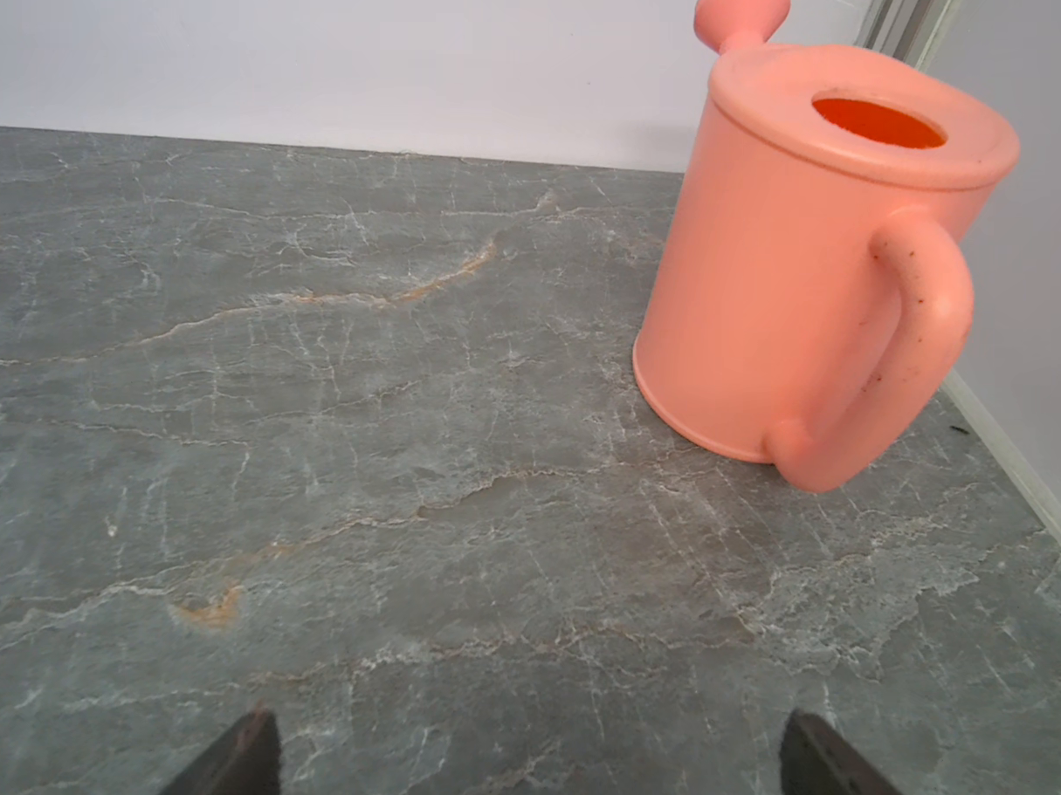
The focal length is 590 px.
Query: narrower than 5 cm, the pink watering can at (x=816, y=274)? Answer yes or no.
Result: no
